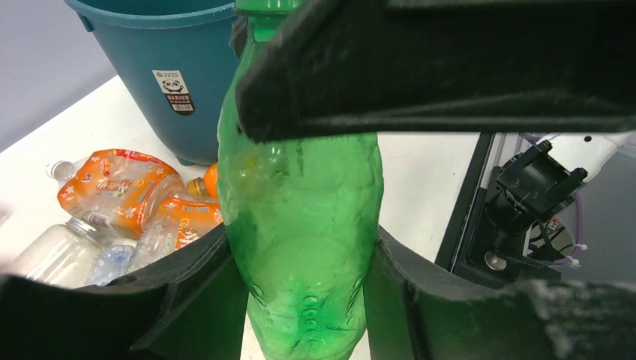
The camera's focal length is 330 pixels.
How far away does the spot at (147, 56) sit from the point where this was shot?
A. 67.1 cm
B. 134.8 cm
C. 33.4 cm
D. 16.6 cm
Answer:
C. 33.4 cm
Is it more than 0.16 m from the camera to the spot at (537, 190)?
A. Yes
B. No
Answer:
A. Yes
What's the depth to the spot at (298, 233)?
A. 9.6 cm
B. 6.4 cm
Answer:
A. 9.6 cm
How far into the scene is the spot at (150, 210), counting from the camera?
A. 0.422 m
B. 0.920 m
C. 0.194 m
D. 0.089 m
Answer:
A. 0.422 m
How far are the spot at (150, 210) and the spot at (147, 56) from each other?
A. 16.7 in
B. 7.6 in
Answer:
B. 7.6 in
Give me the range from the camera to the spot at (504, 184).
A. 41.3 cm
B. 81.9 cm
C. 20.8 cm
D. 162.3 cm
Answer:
A. 41.3 cm
